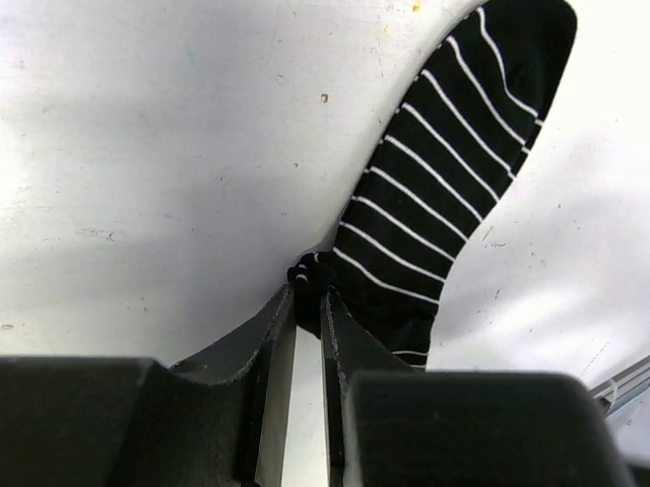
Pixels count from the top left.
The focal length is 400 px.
Please report the left/right offset of the sock from the gripper. Report lengths in m. Number only. Count right as positive.
Answer: +0.060
Robot self-check: advance 0.025 m in gripper direction; still short of the sock?
Answer: Yes
